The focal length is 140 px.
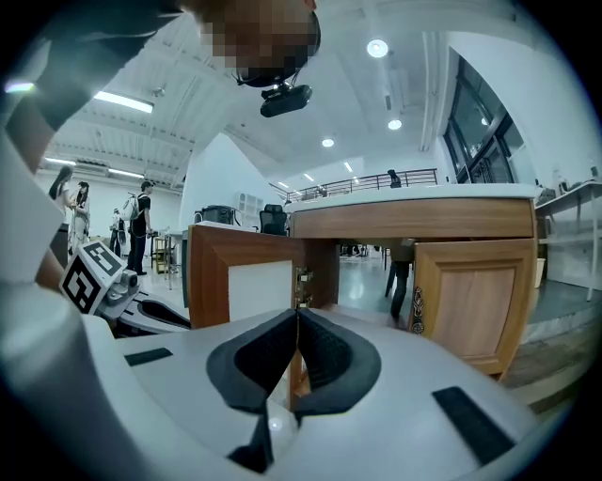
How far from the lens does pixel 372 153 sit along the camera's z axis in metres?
5.822

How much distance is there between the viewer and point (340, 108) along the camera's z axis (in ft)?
12.917

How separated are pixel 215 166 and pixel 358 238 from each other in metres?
3.949

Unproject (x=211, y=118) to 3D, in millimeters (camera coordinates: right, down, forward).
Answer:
(-1498, -1972, 1713)

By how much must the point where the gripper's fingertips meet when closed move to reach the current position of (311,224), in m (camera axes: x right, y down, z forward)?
(0.034, -0.083, 0.230)

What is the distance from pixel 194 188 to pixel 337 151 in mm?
6399

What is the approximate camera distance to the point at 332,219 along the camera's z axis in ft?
1.007

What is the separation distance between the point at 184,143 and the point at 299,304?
369.0cm

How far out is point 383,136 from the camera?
4.773 meters

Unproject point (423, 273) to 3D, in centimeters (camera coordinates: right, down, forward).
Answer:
(21.7, 6.7, 19.8)

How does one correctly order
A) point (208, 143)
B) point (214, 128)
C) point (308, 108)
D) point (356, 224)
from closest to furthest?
point (356, 224), point (214, 128), point (208, 143), point (308, 108)

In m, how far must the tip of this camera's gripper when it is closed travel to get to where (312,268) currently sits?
0.315

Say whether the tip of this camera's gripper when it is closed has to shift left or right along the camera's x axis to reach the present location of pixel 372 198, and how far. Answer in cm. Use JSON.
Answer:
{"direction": "right", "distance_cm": 15.0}

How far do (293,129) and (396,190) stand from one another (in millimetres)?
6707

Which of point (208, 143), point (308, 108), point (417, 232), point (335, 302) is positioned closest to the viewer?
point (417, 232)

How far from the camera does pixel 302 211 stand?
1.160 ft

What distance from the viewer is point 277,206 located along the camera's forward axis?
8.646 ft

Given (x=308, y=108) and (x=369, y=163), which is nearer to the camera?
(x=308, y=108)

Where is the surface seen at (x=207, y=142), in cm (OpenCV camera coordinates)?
(-181.5, -183.4, 215.1)

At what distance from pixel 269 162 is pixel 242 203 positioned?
196.90 inches

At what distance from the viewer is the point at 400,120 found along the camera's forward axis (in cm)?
362.1

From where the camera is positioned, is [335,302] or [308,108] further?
[308,108]

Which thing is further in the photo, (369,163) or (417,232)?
(369,163)

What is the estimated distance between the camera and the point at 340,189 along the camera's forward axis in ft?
21.694

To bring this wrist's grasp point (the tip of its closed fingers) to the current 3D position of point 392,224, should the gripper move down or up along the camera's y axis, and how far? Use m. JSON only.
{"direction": "up", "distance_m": 0.076}

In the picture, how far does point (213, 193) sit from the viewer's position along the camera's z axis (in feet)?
9.733

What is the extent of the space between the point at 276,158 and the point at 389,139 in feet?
18.900
